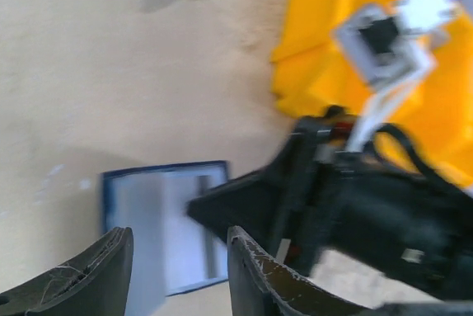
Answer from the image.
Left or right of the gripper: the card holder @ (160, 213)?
Left
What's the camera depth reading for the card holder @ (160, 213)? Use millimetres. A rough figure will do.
~271 mm
